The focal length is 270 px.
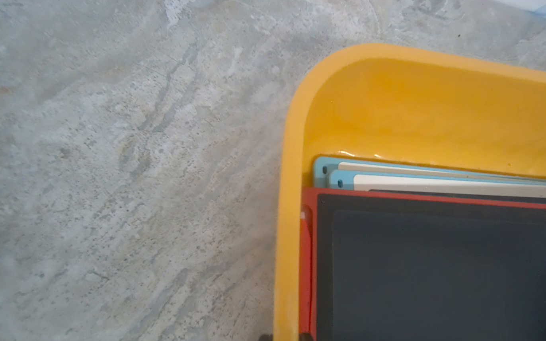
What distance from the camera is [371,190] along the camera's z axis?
0.176 meters

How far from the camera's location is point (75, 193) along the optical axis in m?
0.155

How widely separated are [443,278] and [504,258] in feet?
0.147

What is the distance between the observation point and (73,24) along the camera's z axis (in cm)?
19.0

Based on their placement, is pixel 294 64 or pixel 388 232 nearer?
pixel 388 232

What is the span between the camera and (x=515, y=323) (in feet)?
0.432

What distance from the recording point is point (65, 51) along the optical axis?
7.20 inches

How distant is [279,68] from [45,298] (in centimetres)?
19.0

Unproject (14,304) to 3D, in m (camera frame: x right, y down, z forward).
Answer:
(-0.128, 0.063, 0.134)

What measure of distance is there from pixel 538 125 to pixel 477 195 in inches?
2.16

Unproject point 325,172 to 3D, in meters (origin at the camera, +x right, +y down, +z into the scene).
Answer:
(0.037, 0.002, 0.185)

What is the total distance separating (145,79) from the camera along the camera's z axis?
0.185m

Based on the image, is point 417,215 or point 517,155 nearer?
point 417,215

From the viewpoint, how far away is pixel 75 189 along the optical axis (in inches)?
6.14

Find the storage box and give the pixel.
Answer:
(424, 58)

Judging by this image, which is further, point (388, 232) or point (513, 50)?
point (513, 50)

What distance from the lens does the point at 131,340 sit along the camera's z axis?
135 mm
